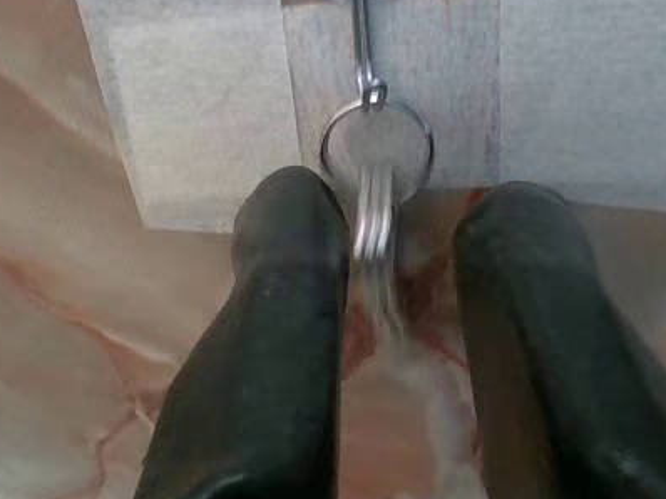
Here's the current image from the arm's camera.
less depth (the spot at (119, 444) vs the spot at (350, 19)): the spot at (350, 19)
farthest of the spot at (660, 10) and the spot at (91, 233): the spot at (91, 233)
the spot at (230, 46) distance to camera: 10.3 cm
